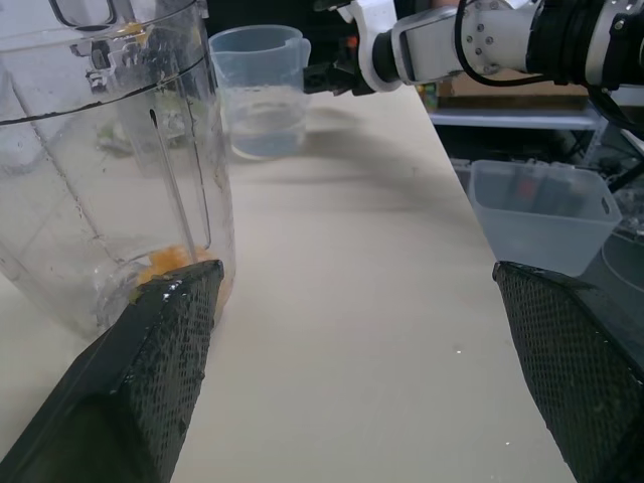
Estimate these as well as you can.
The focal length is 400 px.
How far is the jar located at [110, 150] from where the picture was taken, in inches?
Roughly 5.3 in.
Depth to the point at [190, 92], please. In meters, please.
Maybe 0.150 m.
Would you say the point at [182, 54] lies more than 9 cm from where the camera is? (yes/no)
yes
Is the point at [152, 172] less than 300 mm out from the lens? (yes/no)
yes
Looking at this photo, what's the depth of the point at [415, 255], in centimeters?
Close to 30.0 cm.
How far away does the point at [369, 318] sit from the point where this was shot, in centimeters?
25.2 cm or so.
